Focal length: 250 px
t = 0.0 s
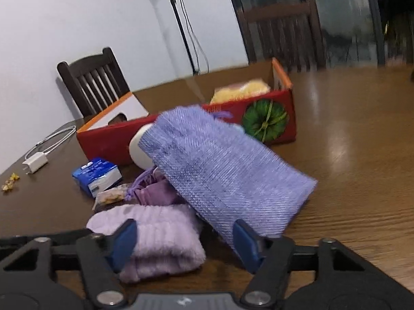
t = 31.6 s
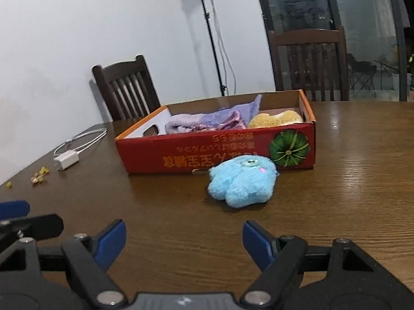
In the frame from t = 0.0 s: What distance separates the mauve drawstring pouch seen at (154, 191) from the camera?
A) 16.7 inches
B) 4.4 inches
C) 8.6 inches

C) 8.6 inches

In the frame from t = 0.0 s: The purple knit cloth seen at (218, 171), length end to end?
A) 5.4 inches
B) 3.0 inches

A) 5.4 inches

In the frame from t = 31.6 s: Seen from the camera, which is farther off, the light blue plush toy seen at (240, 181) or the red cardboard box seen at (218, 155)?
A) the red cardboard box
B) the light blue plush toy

A) the red cardboard box

